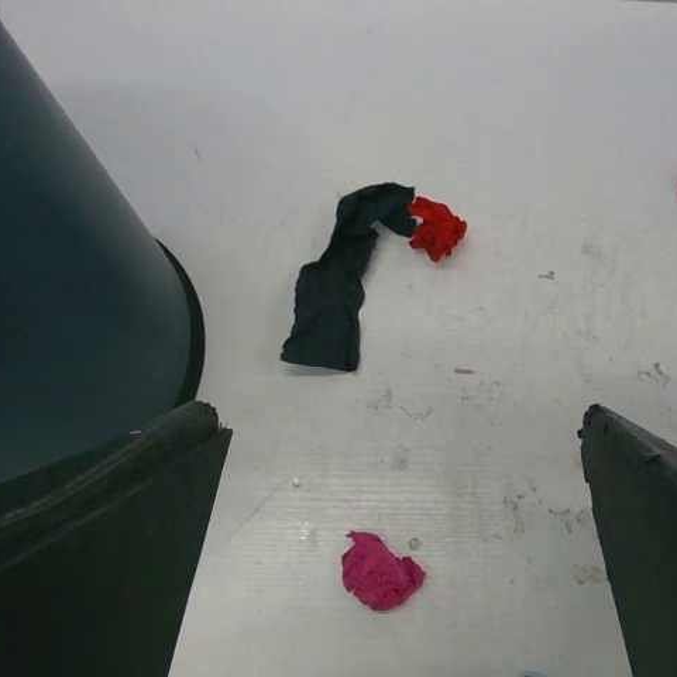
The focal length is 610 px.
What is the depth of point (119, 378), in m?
0.301
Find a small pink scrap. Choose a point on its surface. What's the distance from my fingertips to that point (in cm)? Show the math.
Where the fingertips would meet: pixel (398, 415), depth ≈ 14.9 cm
Small pink scrap: pixel (384, 577), depth ≈ 32.0 cm
Ahead = object depth - fingertip depth = 32.0 - 14.9 = 17.1 cm
Right of the fingertips ≈ -1.3 cm
Down from the fingertips ≈ 10.4 cm
Distance = sqrt(ahead^2 + right^2 + down^2) = sqrt(17.1^2 + (-1.3)^2 + 10.4^2) = 20.1 cm
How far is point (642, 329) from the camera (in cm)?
40.6
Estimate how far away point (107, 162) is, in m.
0.449
